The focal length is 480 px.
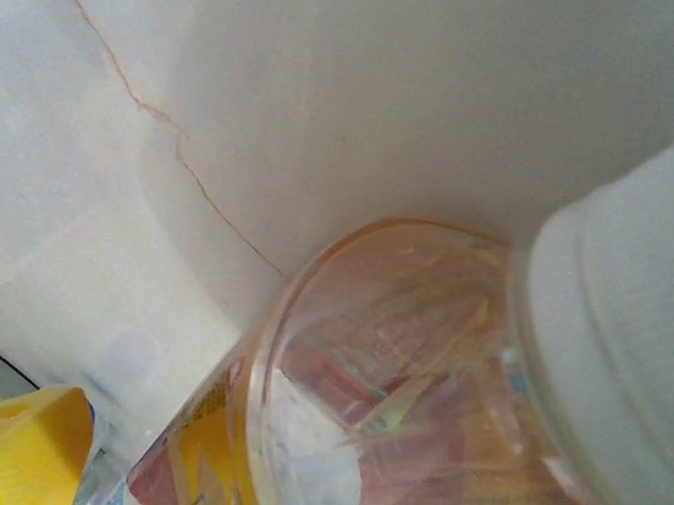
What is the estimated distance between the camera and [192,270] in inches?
5.23

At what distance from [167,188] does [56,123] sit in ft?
0.123

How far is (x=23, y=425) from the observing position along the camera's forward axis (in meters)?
0.074

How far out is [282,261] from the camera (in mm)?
109

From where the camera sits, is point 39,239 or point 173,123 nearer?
point 173,123

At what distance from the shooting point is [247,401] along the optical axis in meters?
0.086

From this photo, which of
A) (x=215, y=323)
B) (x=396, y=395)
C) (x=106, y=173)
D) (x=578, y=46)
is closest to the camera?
(x=578, y=46)

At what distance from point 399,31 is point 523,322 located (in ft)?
0.146

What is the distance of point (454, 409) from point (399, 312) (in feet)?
0.059

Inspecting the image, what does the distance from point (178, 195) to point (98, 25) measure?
0.130ft

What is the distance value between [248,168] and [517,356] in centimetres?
5.9

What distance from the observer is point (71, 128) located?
0.118m

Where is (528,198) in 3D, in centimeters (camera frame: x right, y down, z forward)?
(2.8, -0.8, 7.0)

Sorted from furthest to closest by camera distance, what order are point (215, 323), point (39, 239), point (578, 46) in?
1. point (39, 239)
2. point (215, 323)
3. point (578, 46)

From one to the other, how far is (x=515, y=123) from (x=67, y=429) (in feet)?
0.297

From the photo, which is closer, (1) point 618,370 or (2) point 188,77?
(1) point 618,370

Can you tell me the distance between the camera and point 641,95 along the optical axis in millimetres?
55

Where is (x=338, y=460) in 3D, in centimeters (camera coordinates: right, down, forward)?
(0.0, 4.1, 9.5)

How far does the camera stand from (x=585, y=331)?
6.5 centimetres

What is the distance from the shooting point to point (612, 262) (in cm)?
6.2

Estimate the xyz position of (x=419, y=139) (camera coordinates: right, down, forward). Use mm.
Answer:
(12, -17, 73)

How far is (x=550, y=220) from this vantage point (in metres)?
0.071

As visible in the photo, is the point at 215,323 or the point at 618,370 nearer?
the point at 618,370
